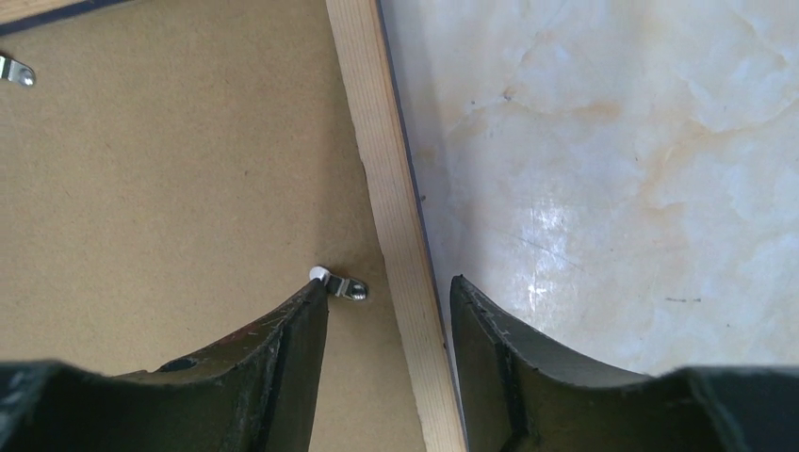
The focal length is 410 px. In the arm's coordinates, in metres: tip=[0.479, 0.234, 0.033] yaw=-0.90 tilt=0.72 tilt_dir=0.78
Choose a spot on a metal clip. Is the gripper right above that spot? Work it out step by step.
Metal clip: at (348, 287)
Where the gripper would land: (388, 284)
Gap right in the image ≈ -0.017 m
Gap up in the image ≈ -0.004 m
Image right, in the arm's axes = (cos(yaw), sin(yaw)) = (cos(-0.90), sin(-0.90)) = (0.622, -0.783)
Image up, in the arm's axes = (-sin(yaw), cos(yaw)) = (0.783, 0.622)
Move = gap right × image right + gap up × image up = -0.017 × (0.622, -0.783) + (-0.004) × (0.783, 0.622) = (-0.014, 0.011) m
New position = tip + move = (0.479, 0.234) + (-0.014, 0.011) = (0.465, 0.245) m
Distance to move = √((-0.014)² + 0.011²) = 0.018 m
Lined up (within 0.02 m)? 0.018 < 0.02, so yes
